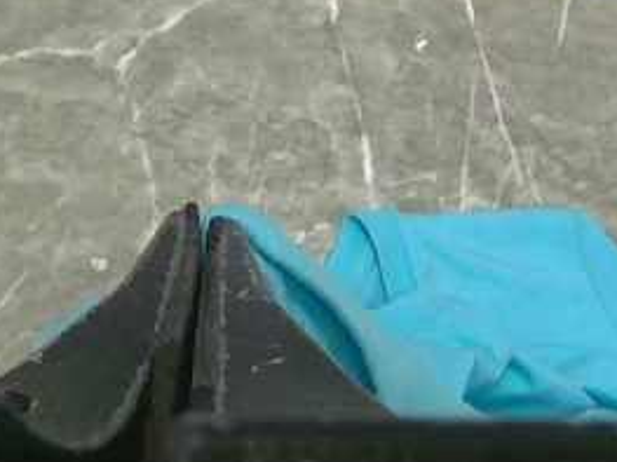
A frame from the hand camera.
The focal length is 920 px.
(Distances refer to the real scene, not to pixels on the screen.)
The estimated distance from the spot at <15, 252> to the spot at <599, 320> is twelve inches.
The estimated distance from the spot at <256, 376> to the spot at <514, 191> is nineteen inches.
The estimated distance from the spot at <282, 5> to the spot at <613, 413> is eleven inches.
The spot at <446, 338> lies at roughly seventeen inches from the camera.
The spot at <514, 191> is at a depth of twenty-one inches.
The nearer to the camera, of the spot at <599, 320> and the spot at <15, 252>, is the spot at <15, 252>.
